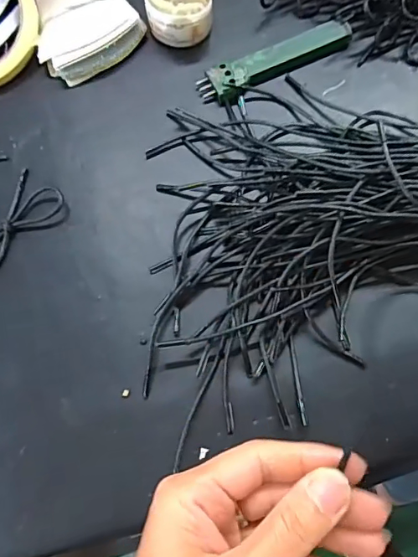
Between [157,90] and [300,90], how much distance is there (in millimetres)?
97

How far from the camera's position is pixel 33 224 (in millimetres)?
303

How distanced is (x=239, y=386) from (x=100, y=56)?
0.777ft

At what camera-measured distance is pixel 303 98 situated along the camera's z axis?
1.080 ft

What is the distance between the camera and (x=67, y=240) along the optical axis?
0.301 metres

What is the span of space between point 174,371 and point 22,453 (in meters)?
0.092

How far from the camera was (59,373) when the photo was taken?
0.903 feet

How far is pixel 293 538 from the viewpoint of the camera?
175mm

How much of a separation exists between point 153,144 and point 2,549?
249mm

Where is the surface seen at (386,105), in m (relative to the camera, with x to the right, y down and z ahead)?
(0.117, -0.114, 0.325)

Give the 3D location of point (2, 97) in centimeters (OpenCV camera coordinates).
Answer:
(-14.0, -12.3, 33.4)

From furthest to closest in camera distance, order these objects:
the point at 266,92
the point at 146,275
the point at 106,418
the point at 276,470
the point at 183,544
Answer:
the point at 266,92 → the point at 146,275 → the point at 106,418 → the point at 276,470 → the point at 183,544

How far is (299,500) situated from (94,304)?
161mm

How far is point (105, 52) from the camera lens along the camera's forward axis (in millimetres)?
334

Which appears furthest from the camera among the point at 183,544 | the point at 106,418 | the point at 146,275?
the point at 146,275

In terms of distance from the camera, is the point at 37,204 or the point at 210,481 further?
the point at 37,204

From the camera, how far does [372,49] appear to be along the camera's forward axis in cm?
34.1

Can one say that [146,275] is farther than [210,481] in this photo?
Yes

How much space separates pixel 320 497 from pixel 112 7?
0.324 m

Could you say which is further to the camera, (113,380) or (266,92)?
(266,92)

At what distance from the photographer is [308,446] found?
19.9 centimetres

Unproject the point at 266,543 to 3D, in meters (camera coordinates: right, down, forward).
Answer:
(0.021, 0.094, 0.174)

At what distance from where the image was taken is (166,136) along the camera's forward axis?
327 mm
